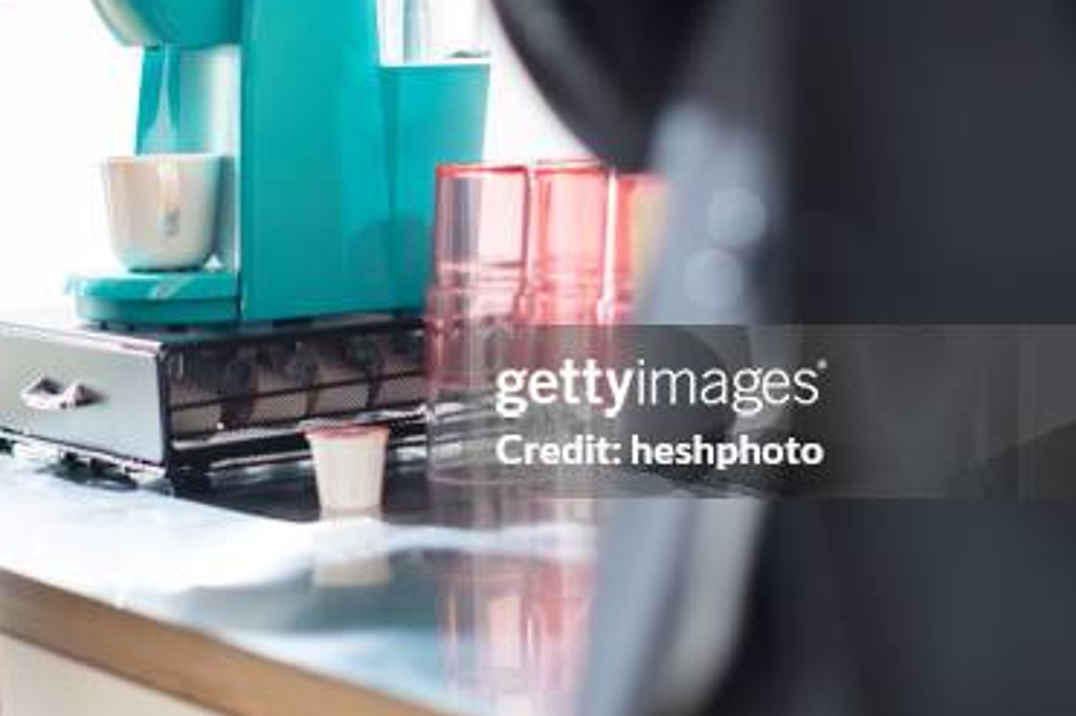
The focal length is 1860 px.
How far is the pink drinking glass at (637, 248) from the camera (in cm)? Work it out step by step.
Edge pixels: (640, 174), (625, 321)
Real size: about 9.6 cm
Size in pixels = sqrt((640 - 625)^2 + (321 - 174)^2) = 148 px
Distance from the camera = focal length * real size / size in pixels = 1860 * 9.6 / 148 = 120.6 cm
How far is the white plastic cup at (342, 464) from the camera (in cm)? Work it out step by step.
Edge pixels: (346, 423), (346, 515)
Real size: about 6.3 cm
Size in pixels = 515 - 423 = 92 px
Distance from the camera = focal length * real size / size in pixels = 1860 * 6.3 / 92 = 127.4 cm
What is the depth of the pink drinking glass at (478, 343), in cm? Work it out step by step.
Edge pixels: (484, 162), (470, 484)
Real size: about 22.4 cm
Size in pixels = sqrt((484 - 470)^2 + (484 - 162)^2) = 322 px
Distance from the camera = focal length * real size / size in pixels = 1860 * 22.4 / 322 = 129.4 cm
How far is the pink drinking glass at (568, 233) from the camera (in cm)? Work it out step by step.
Edge pixels: (571, 161), (564, 325)
Real size: about 10.9 cm
Size in pixels = sqrt((571 - 564)^2 + (325 - 161)^2) = 164 px
Distance from the camera = focal length * real size / size in pixels = 1860 * 10.9 / 164 = 123.6 cm
